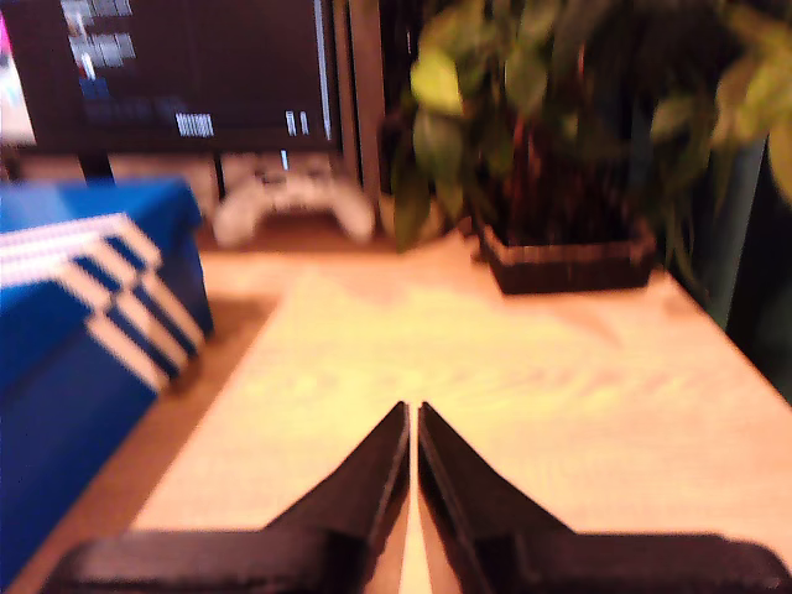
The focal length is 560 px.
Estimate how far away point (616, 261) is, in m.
0.432
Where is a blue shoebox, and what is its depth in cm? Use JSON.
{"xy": [87, 321], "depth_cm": 28.2}
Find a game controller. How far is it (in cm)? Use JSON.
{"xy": [291, 197], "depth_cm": 56.8}
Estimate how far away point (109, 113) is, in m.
0.435
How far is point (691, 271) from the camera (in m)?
0.481
